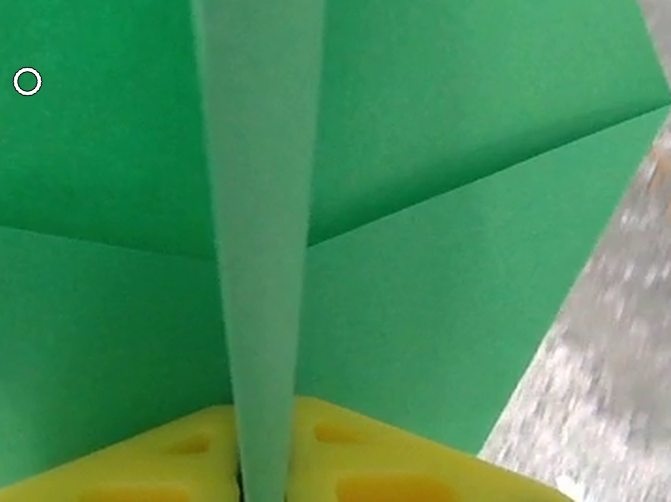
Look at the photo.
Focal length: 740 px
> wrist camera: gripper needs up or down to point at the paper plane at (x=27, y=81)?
Up
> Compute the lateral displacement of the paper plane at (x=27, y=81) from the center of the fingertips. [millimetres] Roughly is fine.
Left: 26 mm
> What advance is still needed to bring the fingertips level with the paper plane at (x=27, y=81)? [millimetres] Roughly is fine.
8 mm
